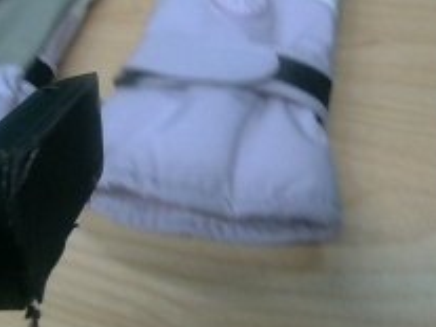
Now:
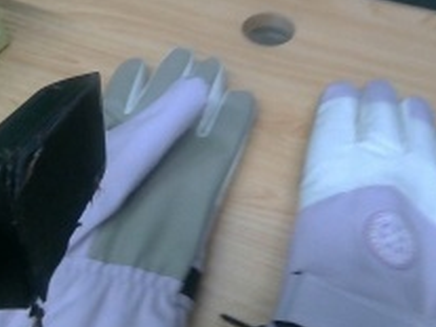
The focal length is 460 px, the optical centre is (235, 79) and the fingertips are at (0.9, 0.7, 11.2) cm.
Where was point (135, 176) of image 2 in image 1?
out of view
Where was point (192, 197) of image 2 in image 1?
[43, 4]
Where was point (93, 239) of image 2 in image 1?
out of view
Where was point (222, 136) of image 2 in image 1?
out of view
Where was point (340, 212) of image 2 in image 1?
out of view
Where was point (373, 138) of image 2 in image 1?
out of view
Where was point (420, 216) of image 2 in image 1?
out of view
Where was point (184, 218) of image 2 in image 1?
[31, 21]
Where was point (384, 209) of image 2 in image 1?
out of view
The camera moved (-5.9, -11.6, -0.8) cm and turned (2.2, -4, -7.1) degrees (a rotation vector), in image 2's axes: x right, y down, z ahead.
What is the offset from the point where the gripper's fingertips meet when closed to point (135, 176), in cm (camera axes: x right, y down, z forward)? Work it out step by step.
Same point in image 1: out of view, so can't triangulate
Depth ≈ 27.0 cm
Right of the camera = (x - centre x) · depth / focal length = (135 - 235) · 27.0 / 460 = -5.9 cm
Down from the camera = (y - centre y) · depth / focal length = (176 - 79) · 27.0 / 460 = 5.7 cm
Offset = (right, down, depth) - fingertips = (-5.9, 5.7, 27.0) - (0.9, 0.7, 11.2) = (-6.8, 5.0, 15.8) cm
Would the fingertips close on that exact spot? no
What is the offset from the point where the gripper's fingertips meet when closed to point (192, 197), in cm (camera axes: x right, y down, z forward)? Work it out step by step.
Same point in image 1: (43, 4)
Lens distortion: small
Corrected for the turn = (43, 4) rotated by (-2.2, 4, 7.1) degrees = (90, 3)
Disparity in y = 3 - 197 = -194 px
Pixels from centre = 3 - 79 = -76 px
Depth = (focal length · move down - pixels from centre · move ahead) / disparity = (460 · (-11.6) - (-76) · (-0.8)) / (-194) = (-5336 - 60.8) / (-194) = -5396.8 / (-194) = 27.8 cm
Right of the camera = (x - centre x) · depth / focal length = (192 - 235) · 27.8 / 460 = -2.6 cm
Down from the camera = (y - centre y) · depth / focal length = (197 - 79) · 27.8 / 460 = 7.1 cm
Offset = (right, down, depth) - fingertips = (-2.6, 7.1, 27.8) - (0.9, 0.7, 11.2) = (-3.5, 6.4, 16.6) cm
Would the fingertips close on that exact spot? no
